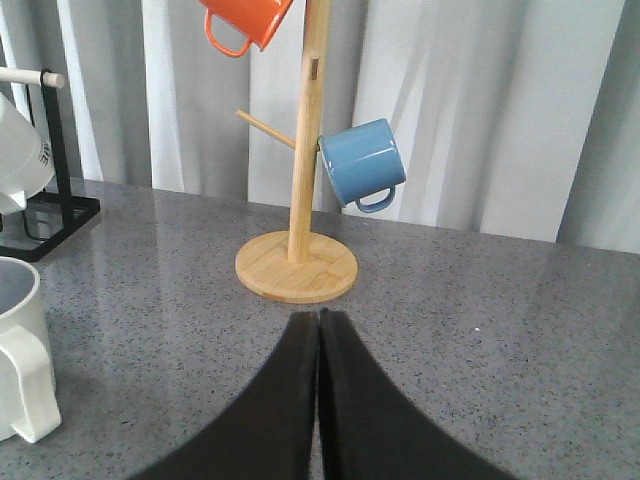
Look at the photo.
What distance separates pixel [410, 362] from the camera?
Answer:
42 cm
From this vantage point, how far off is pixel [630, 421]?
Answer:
38 cm
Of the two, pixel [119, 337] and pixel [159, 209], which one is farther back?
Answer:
Pixel [159, 209]
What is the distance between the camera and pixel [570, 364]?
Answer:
44 cm
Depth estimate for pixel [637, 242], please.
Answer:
63 cm
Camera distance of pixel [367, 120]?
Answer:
61 cm
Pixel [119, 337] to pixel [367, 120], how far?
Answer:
37 cm
